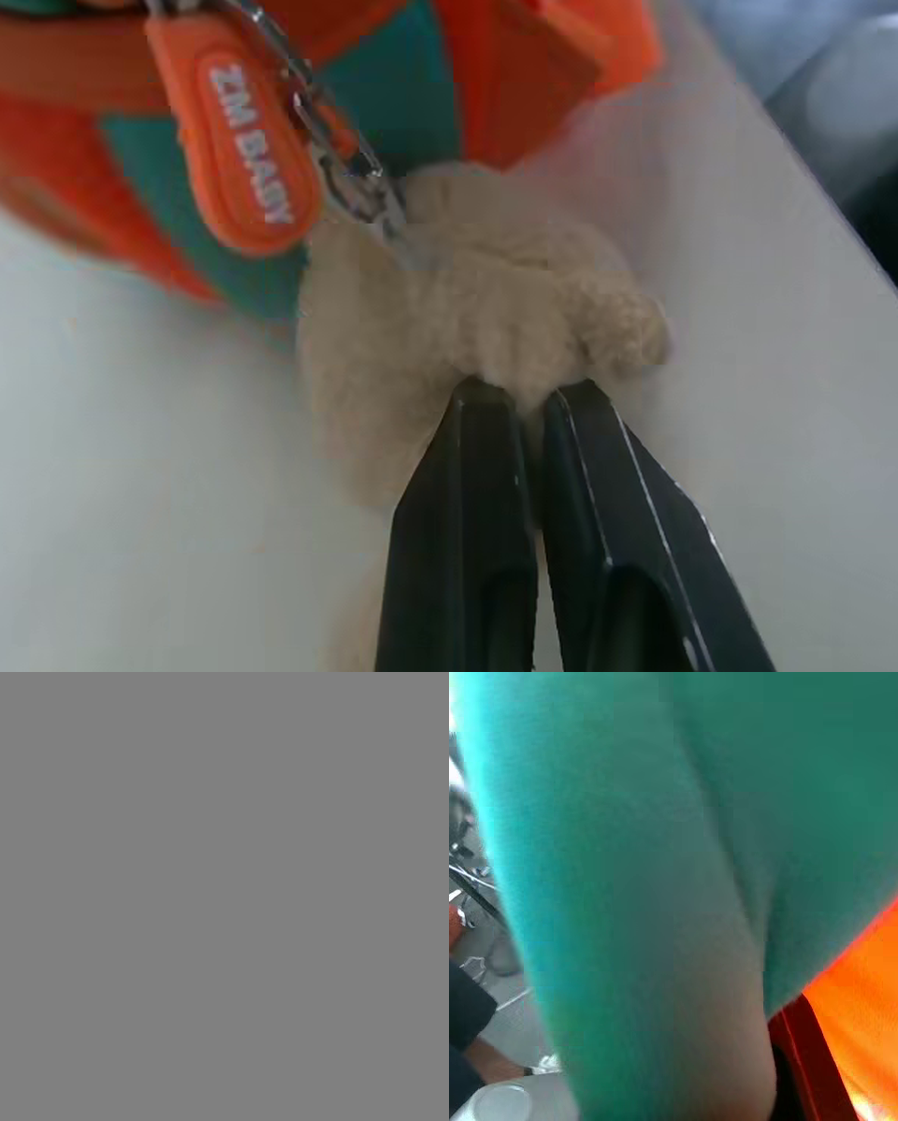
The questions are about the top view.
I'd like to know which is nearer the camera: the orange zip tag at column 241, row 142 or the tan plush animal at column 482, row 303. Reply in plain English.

Depth-wise, of the orange zip tag at column 241, row 142 and the tan plush animal at column 482, row 303, the nearer is the orange zip tag.

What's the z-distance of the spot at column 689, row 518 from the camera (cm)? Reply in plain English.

From the viewpoint of this photo, the spot at column 689, row 518 is 6.3 cm away.

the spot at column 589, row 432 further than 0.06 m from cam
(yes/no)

yes

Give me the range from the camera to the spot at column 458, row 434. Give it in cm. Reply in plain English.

Along the camera's viewing axis, the spot at column 458, row 434 is 7.2 cm out.

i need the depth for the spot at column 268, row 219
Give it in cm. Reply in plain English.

The distance between the lens and the spot at column 268, row 219 is 6.8 cm.

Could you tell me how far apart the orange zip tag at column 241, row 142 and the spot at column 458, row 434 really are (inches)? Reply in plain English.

The Euclidean distance from the orange zip tag at column 241, row 142 to the spot at column 458, row 434 measures 1.7 in.

